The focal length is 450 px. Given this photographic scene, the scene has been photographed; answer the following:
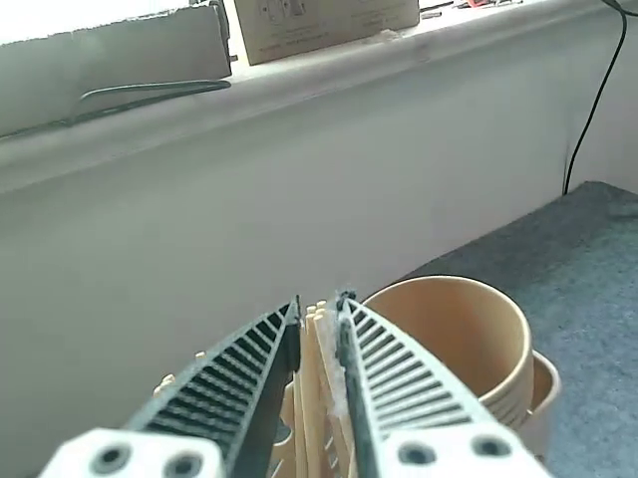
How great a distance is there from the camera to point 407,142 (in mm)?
470

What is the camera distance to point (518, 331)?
17.7 cm

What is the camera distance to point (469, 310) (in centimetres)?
20.7

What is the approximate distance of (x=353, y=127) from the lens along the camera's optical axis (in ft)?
1.419

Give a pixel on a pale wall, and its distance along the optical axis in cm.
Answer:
[300,179], 42.7 cm

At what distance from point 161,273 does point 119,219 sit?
61 mm

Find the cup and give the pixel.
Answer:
[449, 340]

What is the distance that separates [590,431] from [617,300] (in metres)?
0.164

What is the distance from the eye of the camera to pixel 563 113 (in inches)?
22.38

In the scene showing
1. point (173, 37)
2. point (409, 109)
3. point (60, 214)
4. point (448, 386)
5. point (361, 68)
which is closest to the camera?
point (448, 386)

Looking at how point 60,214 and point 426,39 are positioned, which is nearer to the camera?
point 60,214

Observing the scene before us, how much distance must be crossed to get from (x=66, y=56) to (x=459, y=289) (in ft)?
0.889

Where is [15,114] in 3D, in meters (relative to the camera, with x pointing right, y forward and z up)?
(-0.190, 0.282, 0.078)

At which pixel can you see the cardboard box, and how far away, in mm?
[329,22], 410 mm

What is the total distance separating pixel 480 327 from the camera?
0.673 feet

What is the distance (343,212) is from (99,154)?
23.4 centimetres

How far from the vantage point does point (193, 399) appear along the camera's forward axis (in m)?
0.090

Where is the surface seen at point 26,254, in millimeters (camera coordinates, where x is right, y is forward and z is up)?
(-220, 339, -13)

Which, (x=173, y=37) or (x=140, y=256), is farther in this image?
(x=140, y=256)

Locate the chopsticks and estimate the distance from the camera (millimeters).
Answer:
(314,399), 197 millimeters

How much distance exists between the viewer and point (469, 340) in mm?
216
